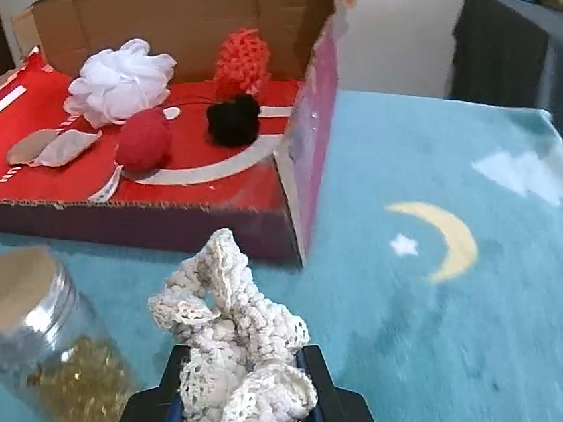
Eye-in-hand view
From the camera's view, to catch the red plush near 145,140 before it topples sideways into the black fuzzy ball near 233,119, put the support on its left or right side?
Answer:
Right.
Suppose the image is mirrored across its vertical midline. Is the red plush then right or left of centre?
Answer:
Right.
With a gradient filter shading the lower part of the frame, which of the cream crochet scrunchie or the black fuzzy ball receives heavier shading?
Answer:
The cream crochet scrunchie.
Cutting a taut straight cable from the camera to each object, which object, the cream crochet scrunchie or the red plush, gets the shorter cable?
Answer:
The cream crochet scrunchie.
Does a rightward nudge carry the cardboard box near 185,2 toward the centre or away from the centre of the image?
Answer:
Toward the centre.
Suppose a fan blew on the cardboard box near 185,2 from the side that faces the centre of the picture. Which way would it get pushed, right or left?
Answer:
Left.
